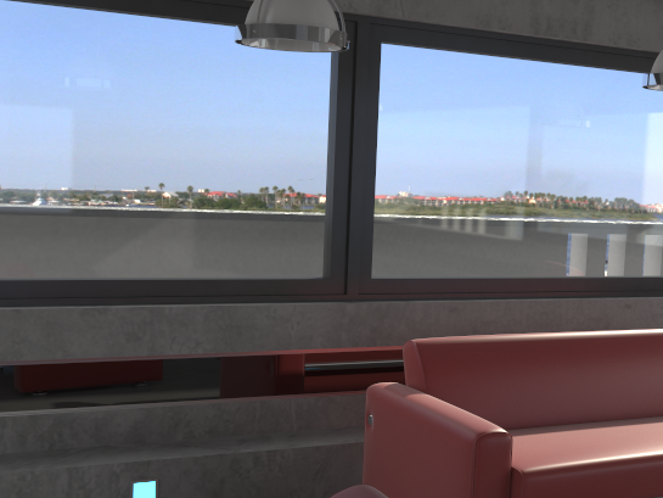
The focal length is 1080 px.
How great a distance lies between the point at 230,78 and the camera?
18.0 ft

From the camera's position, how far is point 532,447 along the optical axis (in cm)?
455

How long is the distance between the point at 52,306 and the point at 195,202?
847 mm

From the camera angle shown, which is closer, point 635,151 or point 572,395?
point 572,395

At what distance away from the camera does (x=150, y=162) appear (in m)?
5.38

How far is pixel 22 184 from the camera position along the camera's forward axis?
515 cm

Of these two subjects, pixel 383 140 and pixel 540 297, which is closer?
pixel 383 140

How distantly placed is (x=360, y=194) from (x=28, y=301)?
68.6 inches

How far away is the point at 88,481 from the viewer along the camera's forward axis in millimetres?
4906

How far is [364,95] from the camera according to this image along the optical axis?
5.71 meters

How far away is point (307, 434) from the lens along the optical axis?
557 cm

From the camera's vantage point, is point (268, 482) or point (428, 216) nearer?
point (268, 482)

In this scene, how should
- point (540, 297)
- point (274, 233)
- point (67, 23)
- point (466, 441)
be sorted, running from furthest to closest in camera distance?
point (540, 297) > point (274, 233) > point (67, 23) > point (466, 441)

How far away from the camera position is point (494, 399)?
506cm

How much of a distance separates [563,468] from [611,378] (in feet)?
3.94

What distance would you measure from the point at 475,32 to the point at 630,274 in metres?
1.85

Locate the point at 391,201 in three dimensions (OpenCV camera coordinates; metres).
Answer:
(0.33, -0.26, 5.90)

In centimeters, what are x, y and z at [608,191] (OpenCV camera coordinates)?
(169, -35, 648)

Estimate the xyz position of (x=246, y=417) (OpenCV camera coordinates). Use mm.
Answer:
(-428, 852, 5516)

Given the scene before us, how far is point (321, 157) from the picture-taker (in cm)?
572

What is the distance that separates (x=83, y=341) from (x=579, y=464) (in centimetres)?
237

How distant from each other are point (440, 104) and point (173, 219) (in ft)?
5.31

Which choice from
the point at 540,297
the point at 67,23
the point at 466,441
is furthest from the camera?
the point at 540,297
